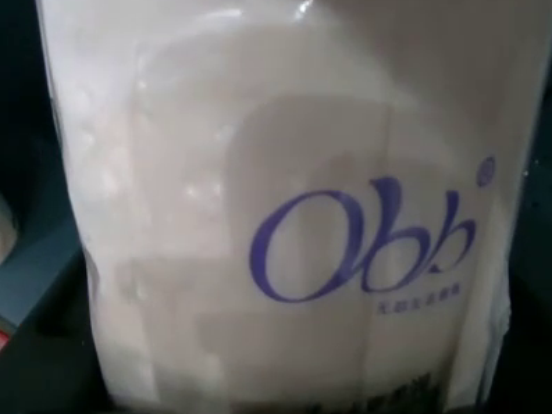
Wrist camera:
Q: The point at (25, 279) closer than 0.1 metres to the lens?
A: no
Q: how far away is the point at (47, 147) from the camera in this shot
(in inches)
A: The estimated depth of the point at (47, 147) from the camera is 14.8 inches.
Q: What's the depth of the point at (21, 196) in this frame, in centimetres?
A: The range from the camera to the point at (21, 196) is 35.2 centimetres.
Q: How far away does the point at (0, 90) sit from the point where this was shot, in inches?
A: The distance from the camera to the point at (0, 90) is 16.4 inches.
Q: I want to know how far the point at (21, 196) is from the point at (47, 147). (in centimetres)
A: Measured point to point, the point at (21, 196) and the point at (47, 147) are 4.9 centimetres apart.
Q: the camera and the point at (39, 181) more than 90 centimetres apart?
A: no
